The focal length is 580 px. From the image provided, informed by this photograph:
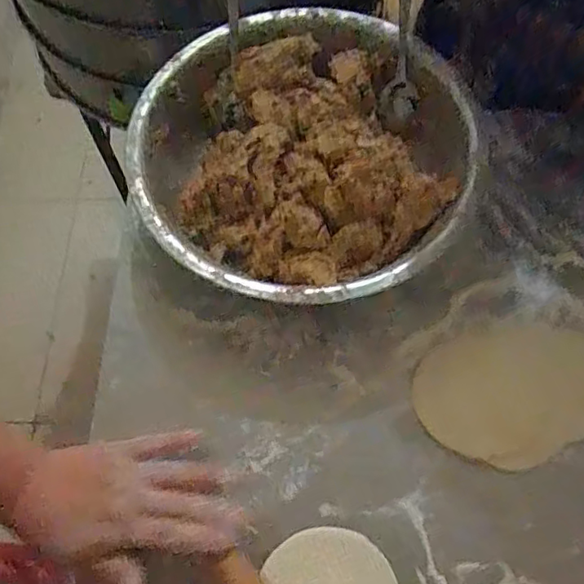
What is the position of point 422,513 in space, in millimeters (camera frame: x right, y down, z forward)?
(99, 168, 442)

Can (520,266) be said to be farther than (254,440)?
Yes

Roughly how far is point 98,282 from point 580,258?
43.2 centimetres

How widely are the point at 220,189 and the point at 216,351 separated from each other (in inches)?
5.45

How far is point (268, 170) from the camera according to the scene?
0.494 meters

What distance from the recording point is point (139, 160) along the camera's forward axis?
49.9 cm

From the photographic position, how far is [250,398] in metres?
0.482

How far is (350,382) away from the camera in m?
0.482

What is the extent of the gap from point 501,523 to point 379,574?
0.101 metres

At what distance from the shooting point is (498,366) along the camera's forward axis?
49.1cm

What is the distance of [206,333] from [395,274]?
6.76 inches

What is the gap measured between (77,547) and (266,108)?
1.271 feet

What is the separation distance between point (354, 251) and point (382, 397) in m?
0.122

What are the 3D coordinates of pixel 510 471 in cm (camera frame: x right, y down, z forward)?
(16.9, 13.9, 45.5)

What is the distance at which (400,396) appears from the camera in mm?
476

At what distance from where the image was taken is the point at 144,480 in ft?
1.318

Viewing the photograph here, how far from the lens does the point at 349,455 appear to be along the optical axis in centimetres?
45.7

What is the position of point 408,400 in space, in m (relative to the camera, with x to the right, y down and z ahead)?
(0.094, 0.088, 0.474)

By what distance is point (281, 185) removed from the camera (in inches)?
19.27

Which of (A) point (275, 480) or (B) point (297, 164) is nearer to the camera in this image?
(A) point (275, 480)

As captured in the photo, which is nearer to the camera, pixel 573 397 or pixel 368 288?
pixel 368 288
